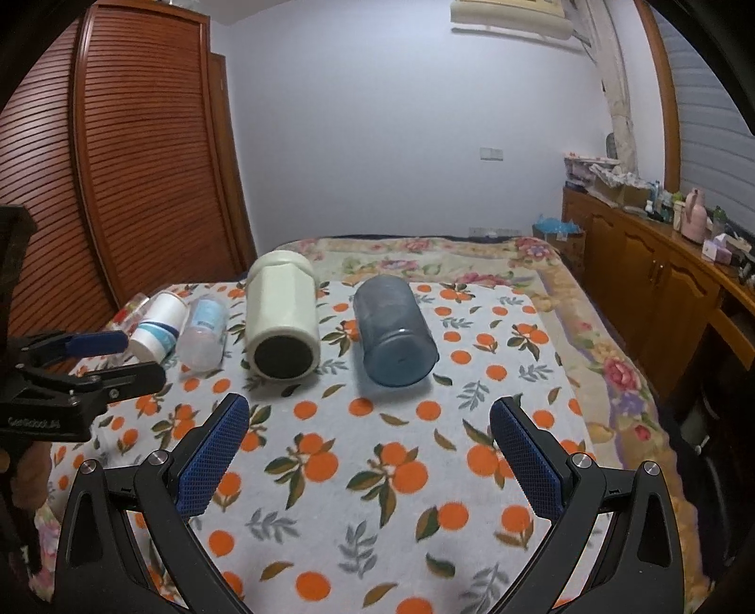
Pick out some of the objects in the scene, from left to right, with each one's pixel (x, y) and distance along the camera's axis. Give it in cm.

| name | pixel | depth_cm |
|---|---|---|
| white blue cup | [157, 335] | 28.6 |
| clear plastic bottle | [200, 346] | 27.2 |
| clear plastic bottle | [400, 349] | 23.0 |
| blue plastic bag | [549, 225] | 161.4 |
| cardboard box | [571, 249] | 149.4 |

